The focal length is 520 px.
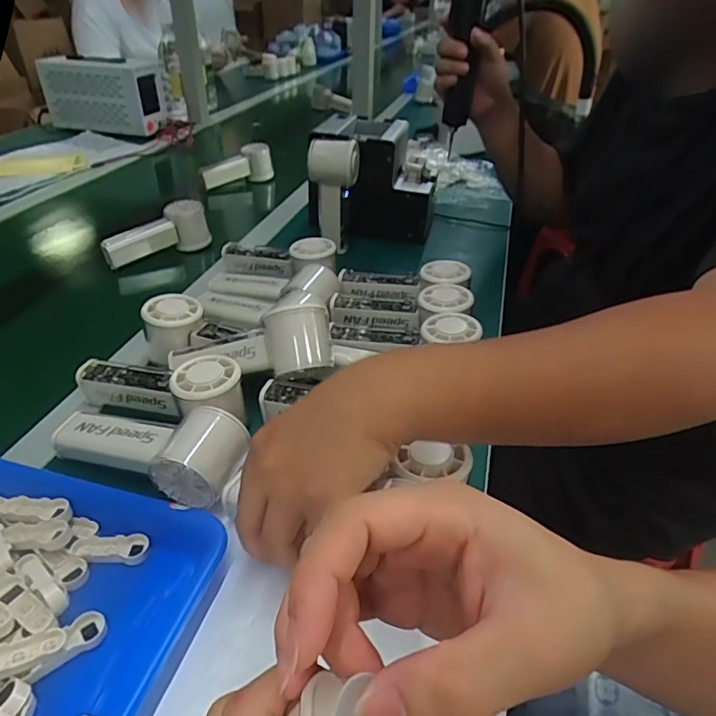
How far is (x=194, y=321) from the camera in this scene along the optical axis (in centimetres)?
51.1

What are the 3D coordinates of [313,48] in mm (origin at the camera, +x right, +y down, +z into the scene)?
(-193, -1345, 2278)

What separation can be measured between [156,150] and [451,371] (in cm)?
112.2

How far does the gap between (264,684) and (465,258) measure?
2.262ft

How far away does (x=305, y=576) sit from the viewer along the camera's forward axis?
6.08 inches

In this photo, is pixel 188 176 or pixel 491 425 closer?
pixel 491 425

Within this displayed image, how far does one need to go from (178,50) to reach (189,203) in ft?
2.509

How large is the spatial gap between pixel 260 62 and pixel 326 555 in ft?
7.235

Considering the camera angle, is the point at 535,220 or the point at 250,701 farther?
the point at 535,220

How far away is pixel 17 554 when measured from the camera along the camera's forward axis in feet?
1.151

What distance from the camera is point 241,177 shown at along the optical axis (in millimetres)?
1001

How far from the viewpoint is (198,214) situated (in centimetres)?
75.5

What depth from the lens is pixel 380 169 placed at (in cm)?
74.3

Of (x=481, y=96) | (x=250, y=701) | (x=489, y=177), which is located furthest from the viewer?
(x=489, y=177)

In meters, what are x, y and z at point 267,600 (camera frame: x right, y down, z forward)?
(-0.058, 0.155, 0.336)

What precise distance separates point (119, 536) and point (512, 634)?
30.2 centimetres

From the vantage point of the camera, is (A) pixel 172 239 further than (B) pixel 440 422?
Yes

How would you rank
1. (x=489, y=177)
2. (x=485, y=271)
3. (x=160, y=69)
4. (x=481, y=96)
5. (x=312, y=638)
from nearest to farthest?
1. (x=312, y=638)
2. (x=481, y=96)
3. (x=485, y=271)
4. (x=489, y=177)
5. (x=160, y=69)

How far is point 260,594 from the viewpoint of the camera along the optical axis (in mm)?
338

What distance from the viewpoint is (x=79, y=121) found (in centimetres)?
125.8

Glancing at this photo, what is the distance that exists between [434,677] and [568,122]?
1939 millimetres

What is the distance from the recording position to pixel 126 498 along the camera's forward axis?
0.377 meters

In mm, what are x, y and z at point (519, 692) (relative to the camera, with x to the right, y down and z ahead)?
(46, 95, 150)
